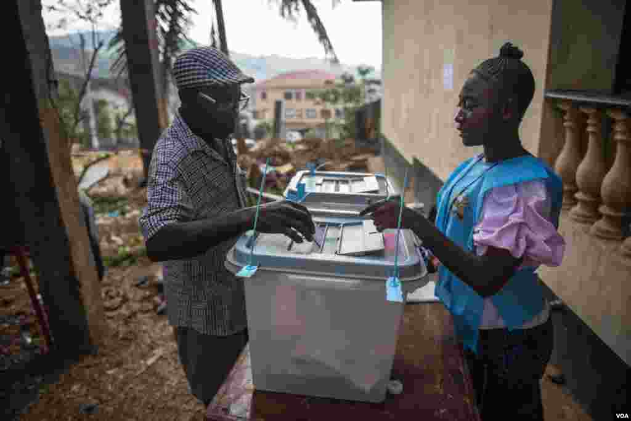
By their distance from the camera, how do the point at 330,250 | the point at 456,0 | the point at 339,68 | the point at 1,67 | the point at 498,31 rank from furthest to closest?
the point at 339,68, the point at 456,0, the point at 498,31, the point at 1,67, the point at 330,250

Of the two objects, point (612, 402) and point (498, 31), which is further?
point (498, 31)

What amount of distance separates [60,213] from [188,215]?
1942 millimetres

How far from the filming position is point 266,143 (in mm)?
10586

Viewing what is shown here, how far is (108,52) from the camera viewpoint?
18.5 ft

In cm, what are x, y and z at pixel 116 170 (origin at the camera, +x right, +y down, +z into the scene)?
(-422, -86, 888)

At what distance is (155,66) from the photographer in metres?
4.05

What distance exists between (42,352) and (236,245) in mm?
2887

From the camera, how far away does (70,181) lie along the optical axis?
2889 millimetres

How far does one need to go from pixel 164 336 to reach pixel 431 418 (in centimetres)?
283

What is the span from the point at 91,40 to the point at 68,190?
1792mm

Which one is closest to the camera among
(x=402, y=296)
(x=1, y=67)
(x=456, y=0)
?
(x=402, y=296)

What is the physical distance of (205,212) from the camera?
152 centimetres

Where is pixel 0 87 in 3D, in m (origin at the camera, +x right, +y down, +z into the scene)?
(-1.88, -0.74, 2.51)

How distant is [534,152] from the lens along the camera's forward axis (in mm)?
2600

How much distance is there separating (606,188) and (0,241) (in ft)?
12.5

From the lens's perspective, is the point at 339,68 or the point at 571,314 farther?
the point at 339,68

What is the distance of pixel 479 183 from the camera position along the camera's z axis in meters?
1.27

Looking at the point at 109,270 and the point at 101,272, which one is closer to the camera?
the point at 101,272

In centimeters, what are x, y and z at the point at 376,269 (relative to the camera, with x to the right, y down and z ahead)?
(16, 15, 108)

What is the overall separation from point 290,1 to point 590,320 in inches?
228

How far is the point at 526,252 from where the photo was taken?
1.14m

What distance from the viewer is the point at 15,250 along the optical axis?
3.00 m
